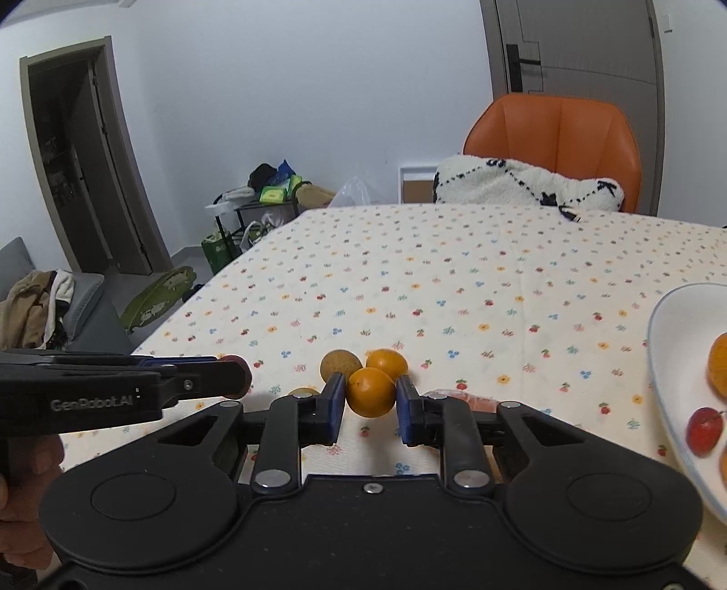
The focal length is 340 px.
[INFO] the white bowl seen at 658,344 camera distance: 0.140m
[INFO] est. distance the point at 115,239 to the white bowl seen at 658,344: 3.401m
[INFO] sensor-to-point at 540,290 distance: 0.258m
